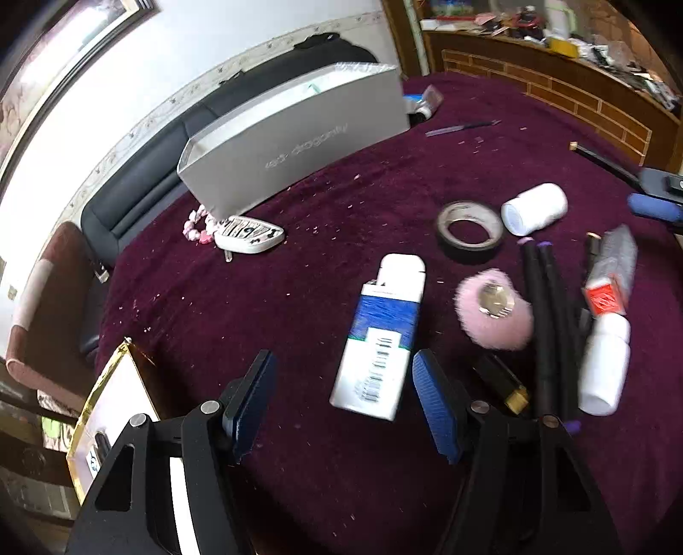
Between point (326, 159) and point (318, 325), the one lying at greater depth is point (326, 159).
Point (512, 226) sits 19cm from the camera.
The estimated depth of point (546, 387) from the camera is 10cm.
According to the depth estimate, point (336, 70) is 34cm from the camera.
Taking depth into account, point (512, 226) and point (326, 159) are 22cm apart.
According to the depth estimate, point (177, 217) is 38cm from the camera.
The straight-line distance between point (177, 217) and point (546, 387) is 52cm.
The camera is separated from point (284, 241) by 26cm.
